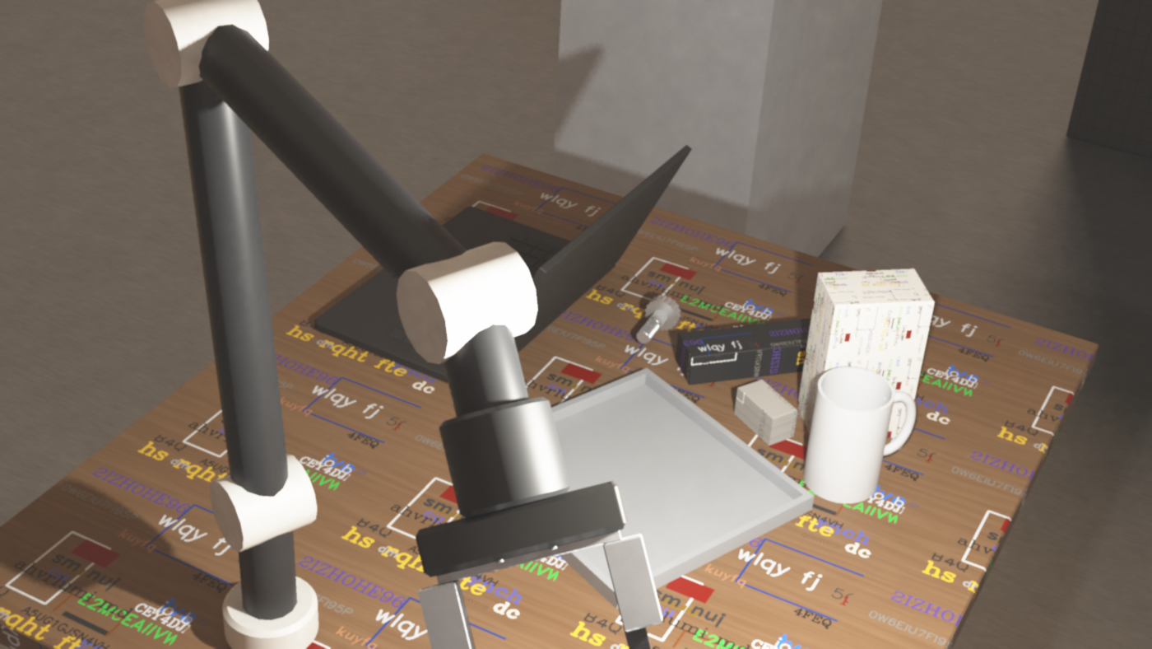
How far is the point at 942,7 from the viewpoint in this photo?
173.71 inches

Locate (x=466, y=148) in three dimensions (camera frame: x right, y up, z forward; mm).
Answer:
(-238, 381, 3635)

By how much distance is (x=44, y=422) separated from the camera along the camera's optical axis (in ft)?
9.10

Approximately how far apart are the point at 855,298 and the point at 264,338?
62.0cm

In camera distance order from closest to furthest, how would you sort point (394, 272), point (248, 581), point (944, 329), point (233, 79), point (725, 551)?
point (394, 272) < point (233, 79) < point (248, 581) < point (725, 551) < point (944, 329)

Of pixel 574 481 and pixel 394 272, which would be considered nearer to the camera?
pixel 394 272

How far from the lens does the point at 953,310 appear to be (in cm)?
193.4

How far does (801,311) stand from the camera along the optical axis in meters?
1.92

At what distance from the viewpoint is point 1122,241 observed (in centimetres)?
345.0

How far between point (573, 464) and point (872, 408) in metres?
0.30

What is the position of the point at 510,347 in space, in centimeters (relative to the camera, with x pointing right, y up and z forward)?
(-4.1, -1.5, 104.3)

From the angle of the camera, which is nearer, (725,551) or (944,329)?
(725,551)

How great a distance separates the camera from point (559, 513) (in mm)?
1030

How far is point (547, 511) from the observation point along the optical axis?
103.1 cm

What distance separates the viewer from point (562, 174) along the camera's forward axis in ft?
9.77

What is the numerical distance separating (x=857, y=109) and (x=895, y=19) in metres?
1.17

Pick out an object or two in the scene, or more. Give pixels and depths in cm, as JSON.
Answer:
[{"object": "mug", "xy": [852, 433], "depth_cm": 159.0}]

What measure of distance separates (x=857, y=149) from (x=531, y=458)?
243.6 cm
